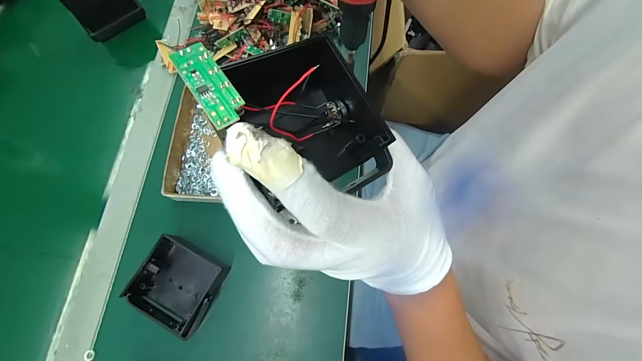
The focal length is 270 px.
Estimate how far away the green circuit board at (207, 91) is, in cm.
12.6
